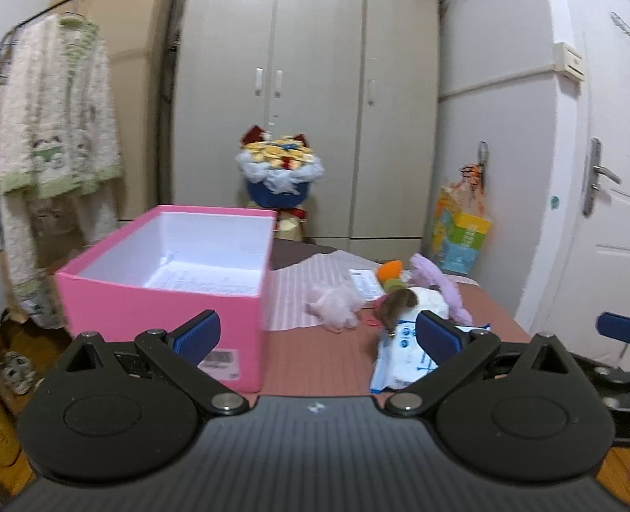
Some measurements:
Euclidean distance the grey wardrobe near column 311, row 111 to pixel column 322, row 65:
7.4 inches.
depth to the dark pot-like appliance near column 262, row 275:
Not found.
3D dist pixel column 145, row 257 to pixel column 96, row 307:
8.5 inches.
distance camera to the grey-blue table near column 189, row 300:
No grey-blue table in this image.
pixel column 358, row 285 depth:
18.0 inches.
